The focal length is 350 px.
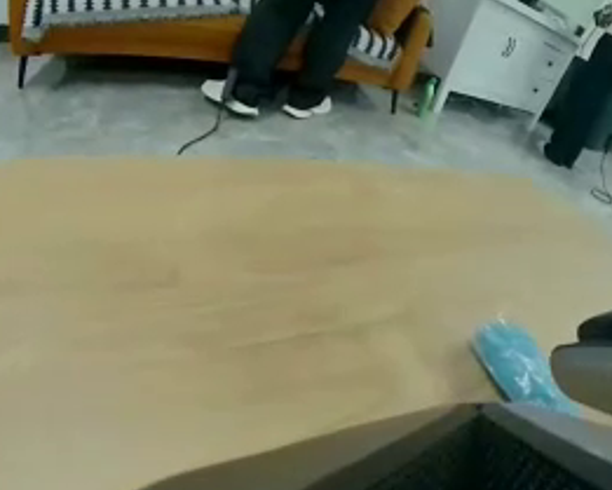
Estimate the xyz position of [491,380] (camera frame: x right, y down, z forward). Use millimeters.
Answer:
(126, 103, 226)

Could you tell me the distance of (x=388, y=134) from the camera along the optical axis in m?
1.547

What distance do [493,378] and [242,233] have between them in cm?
23.0

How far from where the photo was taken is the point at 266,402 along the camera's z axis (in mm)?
212

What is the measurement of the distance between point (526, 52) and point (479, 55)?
36.5 centimetres

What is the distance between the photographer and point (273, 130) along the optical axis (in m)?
1.382

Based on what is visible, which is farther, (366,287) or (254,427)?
(366,287)

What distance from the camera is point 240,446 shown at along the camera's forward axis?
0.192 metres

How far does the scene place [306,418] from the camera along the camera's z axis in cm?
20.5

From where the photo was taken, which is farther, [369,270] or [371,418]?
[369,270]

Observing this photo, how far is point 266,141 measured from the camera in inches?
51.58

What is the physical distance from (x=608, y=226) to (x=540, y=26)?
1304 millimetres

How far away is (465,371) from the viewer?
0.763 ft

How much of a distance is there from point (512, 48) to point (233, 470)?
2318 millimetres

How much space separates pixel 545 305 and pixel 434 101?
1.921m

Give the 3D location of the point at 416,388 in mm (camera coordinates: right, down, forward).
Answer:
(67, 97, 222)

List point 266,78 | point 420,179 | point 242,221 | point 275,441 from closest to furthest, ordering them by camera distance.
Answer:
point 275,441 < point 242,221 < point 420,179 < point 266,78

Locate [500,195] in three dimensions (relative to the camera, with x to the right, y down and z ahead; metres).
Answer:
(0.261, -0.069, 0.434)

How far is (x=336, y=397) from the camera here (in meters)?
0.216

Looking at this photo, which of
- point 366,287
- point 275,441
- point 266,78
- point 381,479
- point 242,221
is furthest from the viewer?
point 266,78

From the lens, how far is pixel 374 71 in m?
1.499

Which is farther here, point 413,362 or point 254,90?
point 254,90

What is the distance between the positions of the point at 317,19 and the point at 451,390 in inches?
58.46
